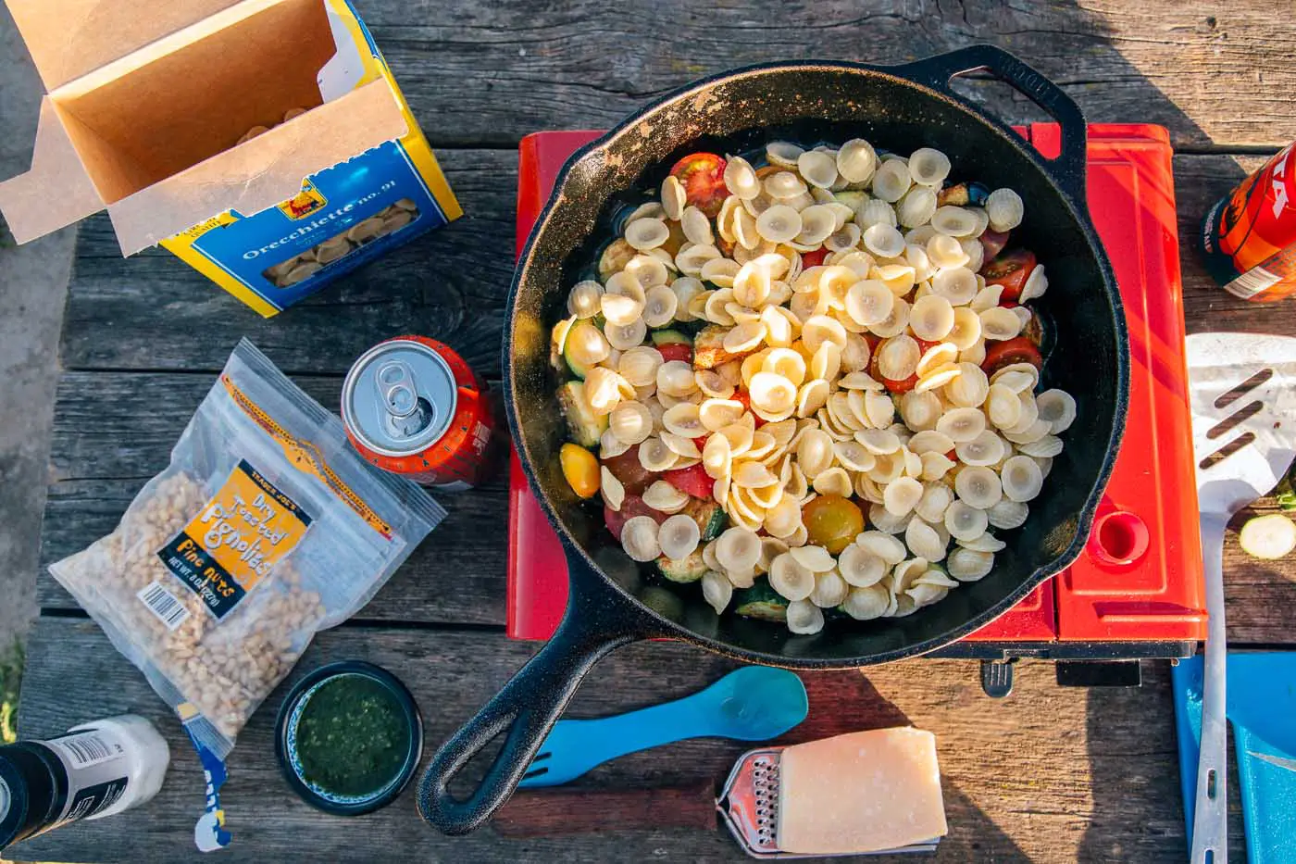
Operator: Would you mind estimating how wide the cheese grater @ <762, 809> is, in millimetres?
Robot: 61 millimetres
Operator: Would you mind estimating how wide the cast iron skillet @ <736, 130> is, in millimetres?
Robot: 283 millimetres
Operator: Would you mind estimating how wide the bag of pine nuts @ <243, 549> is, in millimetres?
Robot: 131 millimetres
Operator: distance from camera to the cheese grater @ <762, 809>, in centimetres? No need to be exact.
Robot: 59 centimetres
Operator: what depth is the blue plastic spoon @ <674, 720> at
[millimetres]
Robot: 603 millimetres
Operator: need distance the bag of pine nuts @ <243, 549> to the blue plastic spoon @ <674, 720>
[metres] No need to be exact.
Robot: 0.26 metres
